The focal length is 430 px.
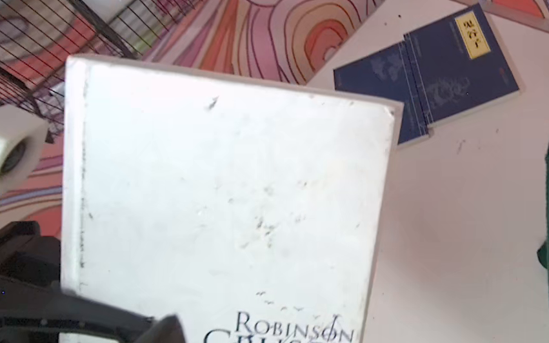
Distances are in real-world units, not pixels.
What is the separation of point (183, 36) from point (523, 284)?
55.0 cm

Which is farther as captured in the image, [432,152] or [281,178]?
[432,152]

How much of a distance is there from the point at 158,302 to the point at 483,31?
0.546 m

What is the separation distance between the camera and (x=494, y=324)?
16.45 inches

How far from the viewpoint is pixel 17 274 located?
28.0 cm

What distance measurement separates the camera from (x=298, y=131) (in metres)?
0.215

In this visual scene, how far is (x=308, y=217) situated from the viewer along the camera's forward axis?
0.751 feet

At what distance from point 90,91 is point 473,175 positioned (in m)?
0.426

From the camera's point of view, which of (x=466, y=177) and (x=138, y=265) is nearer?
(x=138, y=265)

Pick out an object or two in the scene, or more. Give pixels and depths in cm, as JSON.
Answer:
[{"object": "book", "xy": [223, 242], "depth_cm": 24.2}, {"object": "navy books", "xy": [442, 68], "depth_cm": 58.9}]

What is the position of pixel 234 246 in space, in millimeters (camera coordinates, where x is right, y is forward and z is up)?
(-17, 242, -34)

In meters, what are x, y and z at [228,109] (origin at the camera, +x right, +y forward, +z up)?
(-0.020, 0.217, 0.029)

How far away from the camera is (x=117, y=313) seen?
0.850 feet

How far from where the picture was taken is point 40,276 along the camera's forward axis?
279mm

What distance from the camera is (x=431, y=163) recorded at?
53.7cm

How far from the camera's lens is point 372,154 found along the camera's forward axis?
0.695ft

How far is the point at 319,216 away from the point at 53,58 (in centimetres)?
48.0
